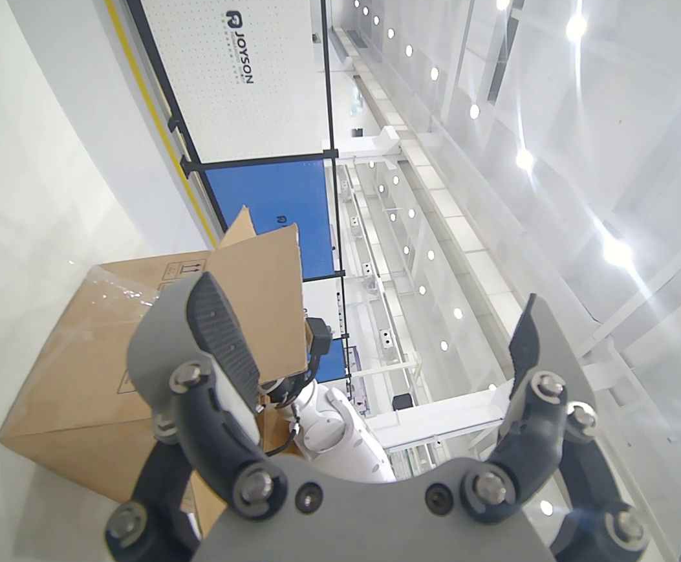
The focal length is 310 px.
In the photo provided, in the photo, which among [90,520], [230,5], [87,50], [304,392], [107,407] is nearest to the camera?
[107,407]

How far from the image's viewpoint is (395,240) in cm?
772.0

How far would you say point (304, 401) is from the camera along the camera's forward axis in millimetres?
498

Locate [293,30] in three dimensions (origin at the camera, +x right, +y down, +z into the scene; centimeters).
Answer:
(-29.0, -152.0, 185.2)

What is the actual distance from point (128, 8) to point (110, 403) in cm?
236.3

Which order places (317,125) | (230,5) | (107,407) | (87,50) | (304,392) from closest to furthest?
1. (107,407)
2. (304,392)
3. (87,50)
4. (230,5)
5. (317,125)

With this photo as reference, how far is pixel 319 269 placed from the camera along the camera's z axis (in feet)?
11.91

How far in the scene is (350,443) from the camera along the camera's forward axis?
20.61 inches

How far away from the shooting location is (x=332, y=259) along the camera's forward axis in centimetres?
355.0

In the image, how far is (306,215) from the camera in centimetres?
300.7

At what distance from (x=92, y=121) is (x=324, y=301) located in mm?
2961

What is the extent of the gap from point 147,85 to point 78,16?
0.61m

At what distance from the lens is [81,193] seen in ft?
1.42

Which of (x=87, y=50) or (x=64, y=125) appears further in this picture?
(x=87, y=50)

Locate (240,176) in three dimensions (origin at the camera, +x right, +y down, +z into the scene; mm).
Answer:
(-810, -848, 2581)

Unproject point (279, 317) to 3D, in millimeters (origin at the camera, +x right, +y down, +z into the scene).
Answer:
(-59, 36, 315)

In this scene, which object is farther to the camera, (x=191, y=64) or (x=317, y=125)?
(x=317, y=125)

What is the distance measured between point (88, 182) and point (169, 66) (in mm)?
1990

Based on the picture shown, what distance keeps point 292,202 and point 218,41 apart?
127.0 cm

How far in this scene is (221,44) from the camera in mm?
1853

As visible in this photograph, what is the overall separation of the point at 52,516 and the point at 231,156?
2.48 meters

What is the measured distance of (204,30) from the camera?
1787 millimetres

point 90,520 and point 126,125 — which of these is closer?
point 90,520
